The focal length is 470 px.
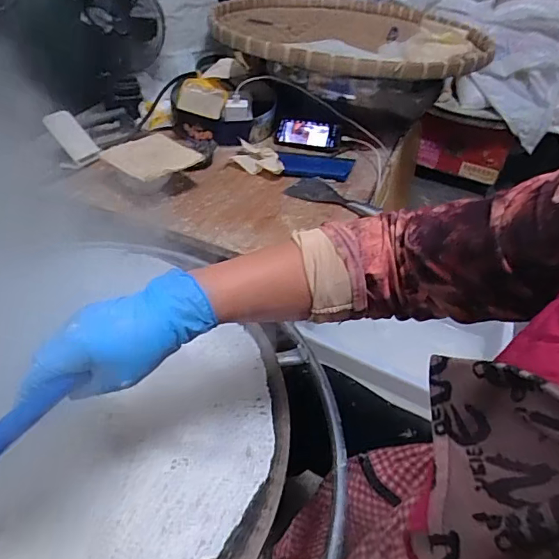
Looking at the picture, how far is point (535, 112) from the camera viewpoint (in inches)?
67.37

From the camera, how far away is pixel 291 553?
70.7cm

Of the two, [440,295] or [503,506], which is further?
[440,295]

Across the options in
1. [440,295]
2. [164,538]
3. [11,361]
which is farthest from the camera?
[11,361]

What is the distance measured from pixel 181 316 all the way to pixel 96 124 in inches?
35.19

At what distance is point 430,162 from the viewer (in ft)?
6.553

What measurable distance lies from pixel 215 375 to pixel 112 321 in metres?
0.247

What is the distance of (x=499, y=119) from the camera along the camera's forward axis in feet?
5.734

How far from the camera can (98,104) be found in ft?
3.917

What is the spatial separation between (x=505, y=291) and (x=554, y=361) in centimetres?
10.8

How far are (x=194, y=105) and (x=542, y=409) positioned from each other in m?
0.968

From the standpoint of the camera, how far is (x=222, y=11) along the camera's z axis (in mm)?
1272

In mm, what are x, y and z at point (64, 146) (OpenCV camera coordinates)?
(-478, -295, 999)

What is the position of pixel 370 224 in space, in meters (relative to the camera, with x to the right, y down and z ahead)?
(0.079, -0.049, 0.417)

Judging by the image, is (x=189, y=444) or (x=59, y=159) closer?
(x=189, y=444)

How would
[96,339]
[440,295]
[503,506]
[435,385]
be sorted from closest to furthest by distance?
[503,506], [435,385], [96,339], [440,295]

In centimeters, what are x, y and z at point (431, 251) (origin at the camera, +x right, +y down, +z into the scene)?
(11.7, -2.2, 37.2)

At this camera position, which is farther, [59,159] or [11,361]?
[11,361]

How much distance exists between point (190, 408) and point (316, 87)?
2.951ft

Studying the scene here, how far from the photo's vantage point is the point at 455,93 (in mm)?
1757

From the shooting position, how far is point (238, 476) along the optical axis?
491mm

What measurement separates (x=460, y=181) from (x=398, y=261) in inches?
71.76

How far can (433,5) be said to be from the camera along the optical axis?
5.481 feet
